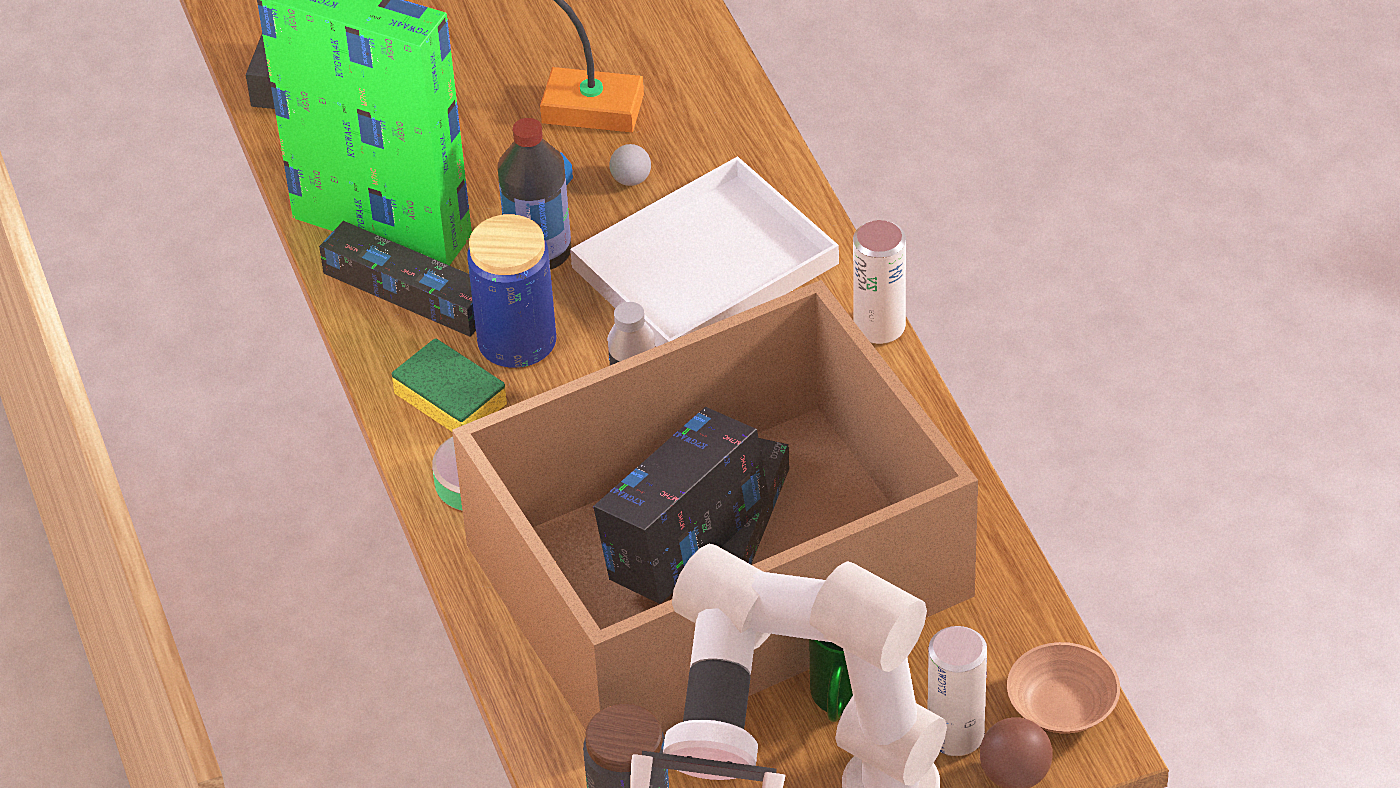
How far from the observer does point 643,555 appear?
11.294ft

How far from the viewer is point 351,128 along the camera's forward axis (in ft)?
12.335

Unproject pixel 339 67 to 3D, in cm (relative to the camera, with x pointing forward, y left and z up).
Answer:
(370.0, 36.5, 33.0)

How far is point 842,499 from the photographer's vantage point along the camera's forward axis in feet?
11.845

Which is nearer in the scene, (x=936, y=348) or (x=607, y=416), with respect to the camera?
(x=607, y=416)

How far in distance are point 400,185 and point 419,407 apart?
244 millimetres

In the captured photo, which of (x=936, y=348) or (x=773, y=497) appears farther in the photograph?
(x=936, y=348)

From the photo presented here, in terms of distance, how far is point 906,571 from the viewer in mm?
3442

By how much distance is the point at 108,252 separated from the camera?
15.905 ft

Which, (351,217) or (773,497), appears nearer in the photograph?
(773,497)

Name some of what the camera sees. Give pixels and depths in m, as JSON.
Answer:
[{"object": "tray", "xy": [706, 252], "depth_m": 3.850}, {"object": "bottle", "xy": [536, 186], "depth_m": 3.754}]

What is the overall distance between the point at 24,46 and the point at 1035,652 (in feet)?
7.328

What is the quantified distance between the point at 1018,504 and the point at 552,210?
94.9 centimetres

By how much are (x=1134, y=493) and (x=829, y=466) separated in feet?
3.116

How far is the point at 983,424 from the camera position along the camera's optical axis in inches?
180.48

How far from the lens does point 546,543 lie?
3.586m

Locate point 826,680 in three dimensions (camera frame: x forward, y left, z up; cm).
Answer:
(340.1, -11.8, -26.6)

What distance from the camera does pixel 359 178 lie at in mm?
3811
